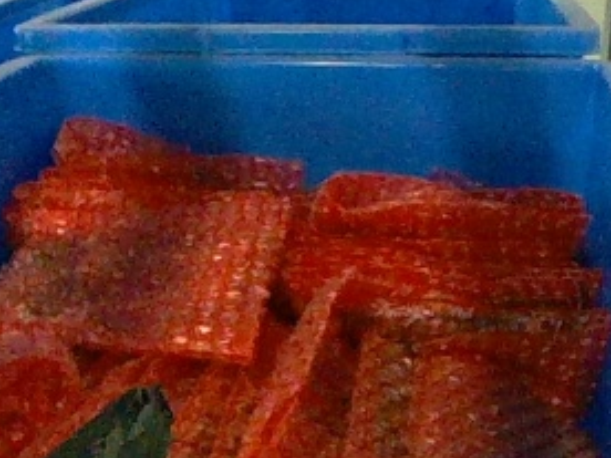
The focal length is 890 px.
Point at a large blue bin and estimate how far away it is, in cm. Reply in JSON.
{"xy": [304, 5], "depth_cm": 95.0}
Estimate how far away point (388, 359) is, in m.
0.389
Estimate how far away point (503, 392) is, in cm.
39.2
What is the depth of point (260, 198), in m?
0.456
